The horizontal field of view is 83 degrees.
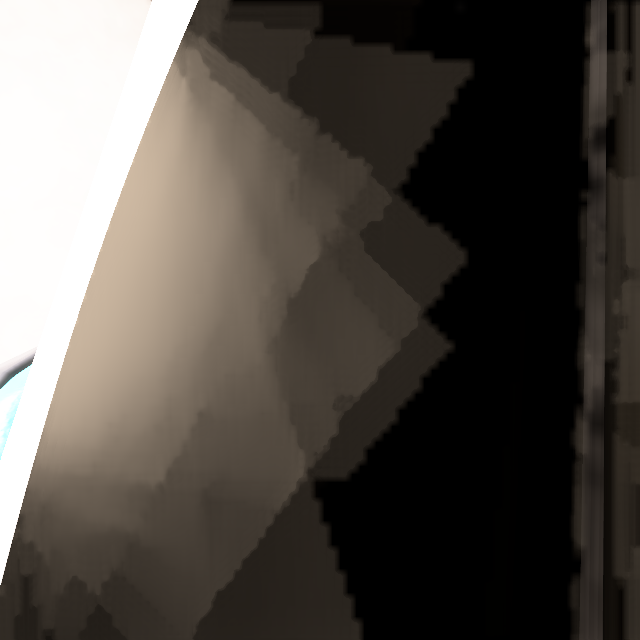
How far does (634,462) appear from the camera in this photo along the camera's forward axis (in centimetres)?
11.9

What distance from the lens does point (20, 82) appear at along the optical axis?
242.8 centimetres

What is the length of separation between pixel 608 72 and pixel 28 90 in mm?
3437

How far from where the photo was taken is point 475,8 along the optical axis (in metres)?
0.091

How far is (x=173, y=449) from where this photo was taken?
1.49 inches

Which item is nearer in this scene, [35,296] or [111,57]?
[35,296]

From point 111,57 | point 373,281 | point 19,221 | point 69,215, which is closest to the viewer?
point 373,281

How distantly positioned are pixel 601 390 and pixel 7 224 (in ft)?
10.330

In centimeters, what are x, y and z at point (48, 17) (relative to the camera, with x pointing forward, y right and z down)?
(254.7, -191.2, -213.1)

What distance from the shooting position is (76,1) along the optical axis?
2663mm

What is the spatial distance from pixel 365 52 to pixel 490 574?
111 millimetres

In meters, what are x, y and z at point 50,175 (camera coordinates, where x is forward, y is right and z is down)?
(2.514, -1.874, -1.005)

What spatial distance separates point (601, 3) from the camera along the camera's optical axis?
0.167 metres

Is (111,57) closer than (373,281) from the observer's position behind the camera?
No

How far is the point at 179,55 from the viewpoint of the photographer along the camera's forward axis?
40mm

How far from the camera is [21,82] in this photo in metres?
2.432

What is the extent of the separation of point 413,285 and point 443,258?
13mm

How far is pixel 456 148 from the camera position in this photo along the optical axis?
0.081m

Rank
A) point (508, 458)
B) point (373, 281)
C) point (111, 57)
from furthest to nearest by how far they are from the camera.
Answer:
point (111, 57)
point (508, 458)
point (373, 281)

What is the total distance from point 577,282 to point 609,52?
0.107 meters

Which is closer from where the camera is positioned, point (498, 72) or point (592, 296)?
point (498, 72)

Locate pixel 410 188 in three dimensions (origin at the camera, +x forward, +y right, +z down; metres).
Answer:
(0.069, 0.017, -0.025)

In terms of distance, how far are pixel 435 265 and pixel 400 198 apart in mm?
16
